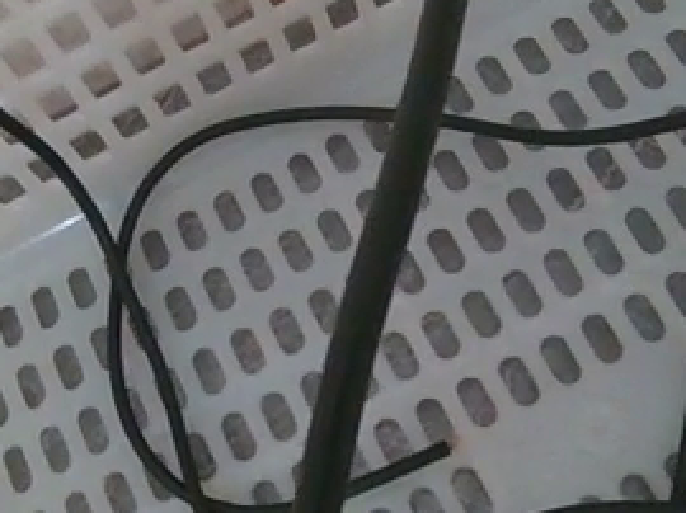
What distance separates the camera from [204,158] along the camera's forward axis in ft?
0.740

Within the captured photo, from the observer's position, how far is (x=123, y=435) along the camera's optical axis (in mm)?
211

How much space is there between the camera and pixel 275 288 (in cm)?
21.5

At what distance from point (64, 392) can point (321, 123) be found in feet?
0.272

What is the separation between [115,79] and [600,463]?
0.425 feet

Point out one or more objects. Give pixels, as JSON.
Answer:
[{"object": "black cable", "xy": [374, 298]}]

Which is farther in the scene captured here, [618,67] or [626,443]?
[618,67]

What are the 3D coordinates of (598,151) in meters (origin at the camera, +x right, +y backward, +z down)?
(0.054, -0.215, -0.022)

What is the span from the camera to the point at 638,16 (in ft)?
0.729

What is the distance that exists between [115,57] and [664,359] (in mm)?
128

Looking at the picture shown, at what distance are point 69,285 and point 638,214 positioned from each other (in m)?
0.125

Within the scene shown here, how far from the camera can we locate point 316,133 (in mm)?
224

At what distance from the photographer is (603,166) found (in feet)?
0.700

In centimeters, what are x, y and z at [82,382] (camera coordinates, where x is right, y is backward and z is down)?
(-5.7, -21.6, 2.8)

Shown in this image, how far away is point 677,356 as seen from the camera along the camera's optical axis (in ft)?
0.654

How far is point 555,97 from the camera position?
21.9 cm
